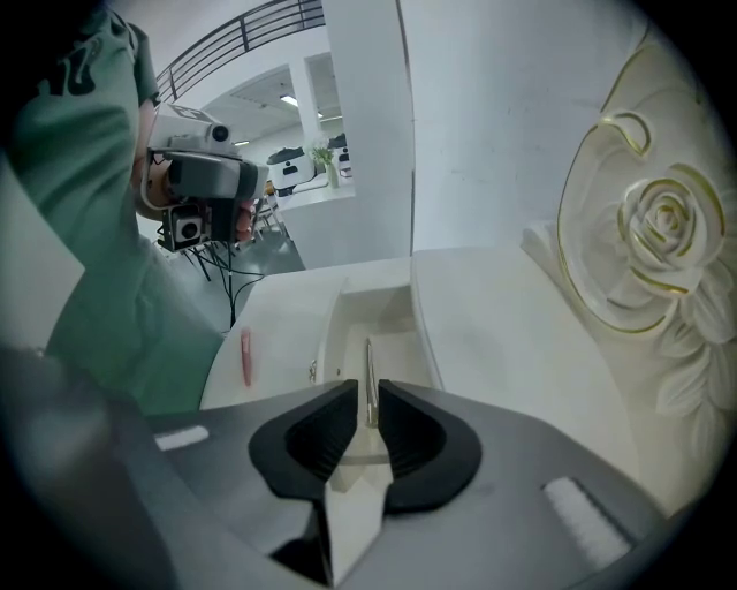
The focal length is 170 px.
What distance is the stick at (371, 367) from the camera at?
19.0 centimeters.
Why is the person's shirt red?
The person's shirt is actually green, not red.
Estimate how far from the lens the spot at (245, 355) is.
21.3 centimeters.
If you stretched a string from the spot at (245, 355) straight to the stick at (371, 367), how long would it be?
18.1 centimeters.
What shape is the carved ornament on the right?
It is shaped like a rose with leaves.
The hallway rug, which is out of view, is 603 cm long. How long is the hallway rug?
603 cm
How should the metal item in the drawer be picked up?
Close the jaws gently around its slim body and lift it straight up, clear of the drawer's sides.
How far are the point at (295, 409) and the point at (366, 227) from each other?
84.1 centimeters.
